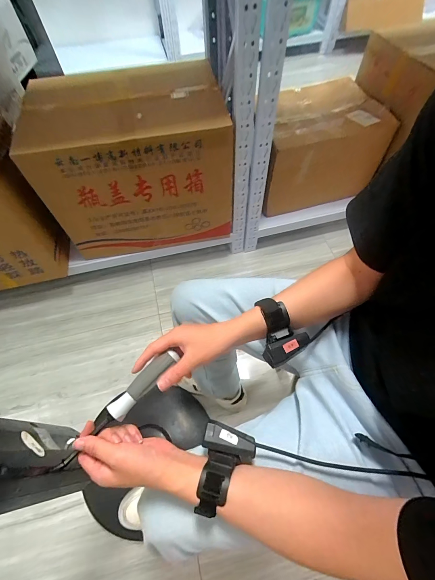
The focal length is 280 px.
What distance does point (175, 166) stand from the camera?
2.672ft

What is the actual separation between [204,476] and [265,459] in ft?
0.301

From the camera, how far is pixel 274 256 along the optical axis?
1.257 metres

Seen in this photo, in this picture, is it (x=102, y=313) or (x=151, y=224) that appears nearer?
(x=151, y=224)

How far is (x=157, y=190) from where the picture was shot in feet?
2.903

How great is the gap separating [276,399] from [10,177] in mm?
1119

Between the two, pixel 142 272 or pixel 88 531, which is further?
pixel 142 272

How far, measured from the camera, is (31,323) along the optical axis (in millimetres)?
1167

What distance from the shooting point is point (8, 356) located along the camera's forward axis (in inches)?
43.59

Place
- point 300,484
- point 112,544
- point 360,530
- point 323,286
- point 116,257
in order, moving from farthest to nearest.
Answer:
point 116,257 > point 112,544 > point 323,286 > point 300,484 > point 360,530

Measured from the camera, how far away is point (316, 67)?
2.086 metres

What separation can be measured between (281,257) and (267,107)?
2.107 feet

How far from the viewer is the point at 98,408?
942 mm

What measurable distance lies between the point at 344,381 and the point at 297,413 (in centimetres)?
9.4

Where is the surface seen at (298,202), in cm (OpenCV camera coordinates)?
(32.1, -34.8, 112.0)

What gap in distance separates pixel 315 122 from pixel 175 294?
846 millimetres

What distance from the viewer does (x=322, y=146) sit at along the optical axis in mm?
949

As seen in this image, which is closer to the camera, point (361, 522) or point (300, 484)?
point (361, 522)

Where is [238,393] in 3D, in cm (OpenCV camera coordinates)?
(6.6, 32.1, 87.5)

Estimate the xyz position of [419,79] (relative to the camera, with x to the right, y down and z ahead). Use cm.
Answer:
(66.0, -68.9, 92.0)

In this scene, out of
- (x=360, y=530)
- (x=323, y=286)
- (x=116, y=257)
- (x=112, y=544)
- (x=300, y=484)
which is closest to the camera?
(x=360, y=530)

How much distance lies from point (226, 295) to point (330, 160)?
75.7cm

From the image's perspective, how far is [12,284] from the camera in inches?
42.89
